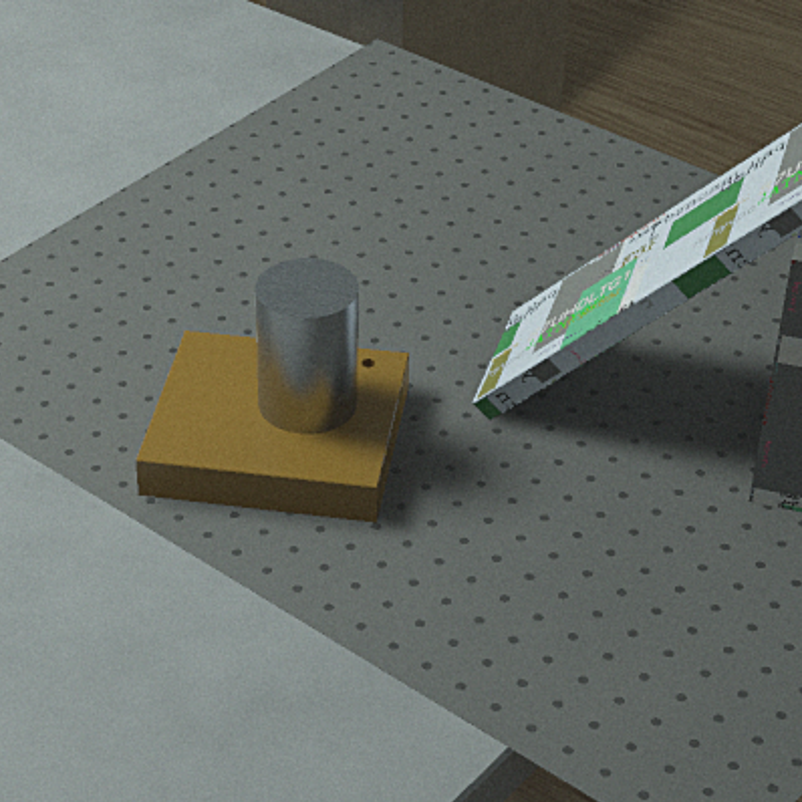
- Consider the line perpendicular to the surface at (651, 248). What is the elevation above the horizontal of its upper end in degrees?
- About 44°
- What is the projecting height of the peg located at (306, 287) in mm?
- About 63 mm
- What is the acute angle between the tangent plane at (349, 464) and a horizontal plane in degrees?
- About 0°
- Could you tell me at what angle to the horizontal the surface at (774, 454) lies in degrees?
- About 90°
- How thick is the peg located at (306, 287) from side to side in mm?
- About 44 mm
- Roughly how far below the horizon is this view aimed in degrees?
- About 38°
